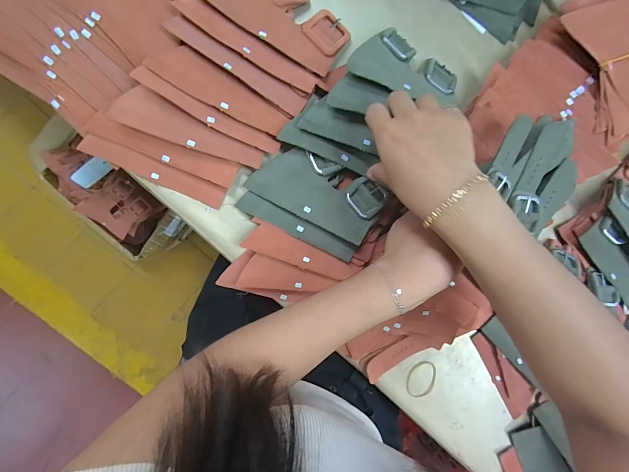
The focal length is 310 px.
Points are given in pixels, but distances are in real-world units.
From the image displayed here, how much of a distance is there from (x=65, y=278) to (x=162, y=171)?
0.943 m

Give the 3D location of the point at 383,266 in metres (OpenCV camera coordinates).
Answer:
(0.061, 0.027, 0.279)

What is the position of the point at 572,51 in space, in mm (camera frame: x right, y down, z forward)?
(304, -217, 372)

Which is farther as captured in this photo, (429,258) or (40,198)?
(40,198)

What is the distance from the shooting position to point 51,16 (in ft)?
0.993

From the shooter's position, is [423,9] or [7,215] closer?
[423,9]

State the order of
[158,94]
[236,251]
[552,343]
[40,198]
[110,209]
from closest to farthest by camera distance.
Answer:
[552,343]
[158,94]
[236,251]
[110,209]
[40,198]

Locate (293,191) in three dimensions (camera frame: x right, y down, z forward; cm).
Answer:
(-2.4, -5.2, 36.1)

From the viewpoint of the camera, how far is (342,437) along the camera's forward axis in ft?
0.756

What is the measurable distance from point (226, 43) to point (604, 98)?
431mm

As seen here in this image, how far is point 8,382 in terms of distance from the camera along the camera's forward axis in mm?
1038

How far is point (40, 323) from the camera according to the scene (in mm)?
1046

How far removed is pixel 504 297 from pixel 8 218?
1.368 metres

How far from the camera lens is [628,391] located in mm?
213

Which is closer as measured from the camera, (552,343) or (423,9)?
(552,343)

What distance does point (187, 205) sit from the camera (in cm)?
37.4

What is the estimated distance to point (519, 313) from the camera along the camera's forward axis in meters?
0.234

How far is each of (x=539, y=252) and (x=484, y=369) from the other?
0.283 m

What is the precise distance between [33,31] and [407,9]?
406 millimetres

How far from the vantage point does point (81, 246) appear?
101.9 cm

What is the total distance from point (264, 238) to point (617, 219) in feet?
1.498

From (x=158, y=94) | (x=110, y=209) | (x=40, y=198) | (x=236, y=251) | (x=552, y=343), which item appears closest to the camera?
(x=552, y=343)

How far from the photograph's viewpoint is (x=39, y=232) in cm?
100.7
